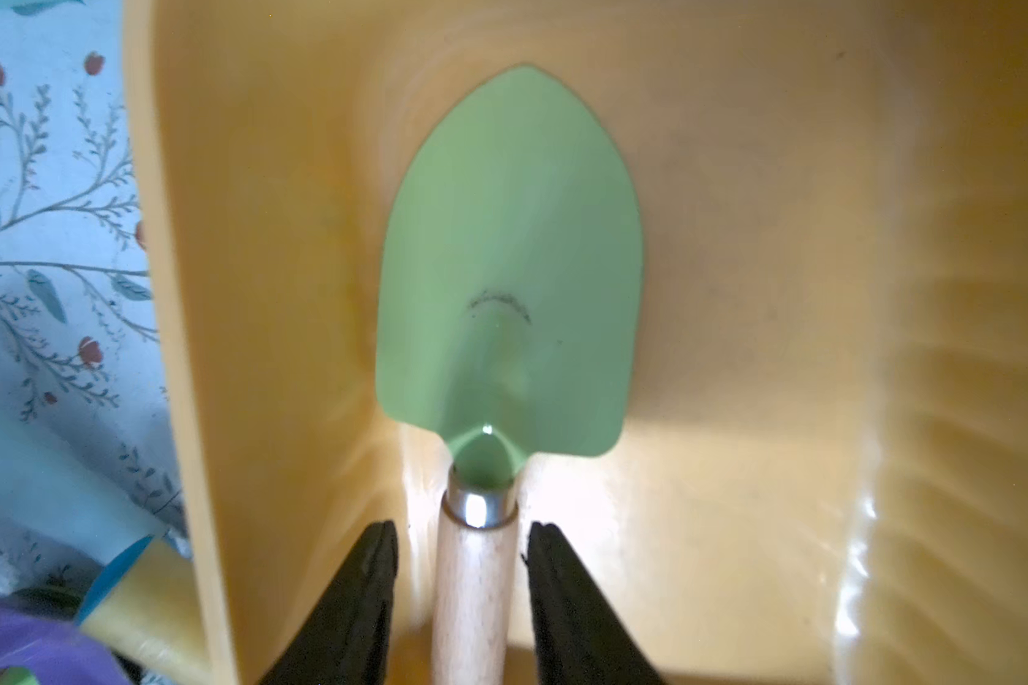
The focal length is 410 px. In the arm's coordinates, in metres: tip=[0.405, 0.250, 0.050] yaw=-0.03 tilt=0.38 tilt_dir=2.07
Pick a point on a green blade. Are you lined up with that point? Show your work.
Green blade: at (513, 237)
Going straight down, the gripper lands at: (476, 513)
Offset right in the picture ≈ 0.007 m
Offset up in the picture ≈ 0.066 m
Picture right, in the arm's axes = (cos(yaw), sin(yaw)) = (cos(-0.03), sin(-0.03)) = (1.000, -0.030)
Picture up, in the arm's axes = (-sin(yaw), cos(yaw)) = (0.030, 1.000)
Move = offset right × picture right + offset up × picture up = 0.007 × (1.000, -0.030) + 0.066 × (0.030, 1.000) = (0.009, 0.066) m
New position = tip + move = (0.405, 0.250) + (0.009, 0.066) = (0.414, 0.316) m
Length of the move = √(0.009² + 0.066²) = 0.067 m
Lined up (within 0.02 m)? 0.067 ≥ 0.02, so no
